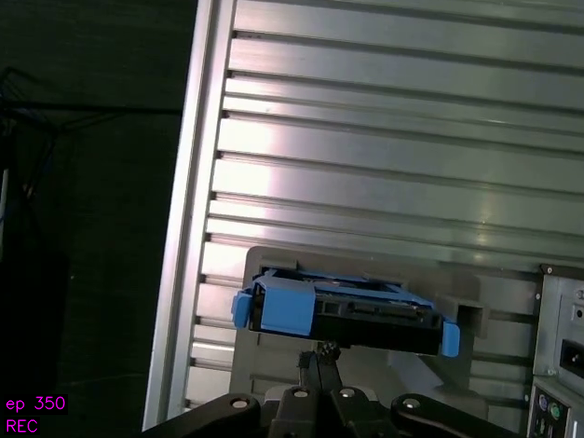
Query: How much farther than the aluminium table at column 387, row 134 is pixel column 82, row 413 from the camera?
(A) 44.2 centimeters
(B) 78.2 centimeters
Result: B
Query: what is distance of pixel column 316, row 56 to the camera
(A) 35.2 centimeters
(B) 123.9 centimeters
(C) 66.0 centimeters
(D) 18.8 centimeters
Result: A
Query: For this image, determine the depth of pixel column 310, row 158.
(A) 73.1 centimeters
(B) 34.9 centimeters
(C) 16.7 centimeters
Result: B
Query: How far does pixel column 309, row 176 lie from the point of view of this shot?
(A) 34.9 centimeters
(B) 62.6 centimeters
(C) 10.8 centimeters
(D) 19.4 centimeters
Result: A
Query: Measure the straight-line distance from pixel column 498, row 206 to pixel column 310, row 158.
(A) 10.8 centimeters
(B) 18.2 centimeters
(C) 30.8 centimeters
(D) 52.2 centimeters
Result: B
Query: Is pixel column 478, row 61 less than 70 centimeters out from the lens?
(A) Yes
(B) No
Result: A
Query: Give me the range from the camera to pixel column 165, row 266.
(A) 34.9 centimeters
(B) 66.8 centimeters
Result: A
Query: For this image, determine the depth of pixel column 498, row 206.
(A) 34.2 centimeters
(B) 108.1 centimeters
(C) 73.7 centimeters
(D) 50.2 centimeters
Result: A
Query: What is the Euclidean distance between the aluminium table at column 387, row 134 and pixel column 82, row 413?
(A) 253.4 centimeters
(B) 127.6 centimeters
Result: B
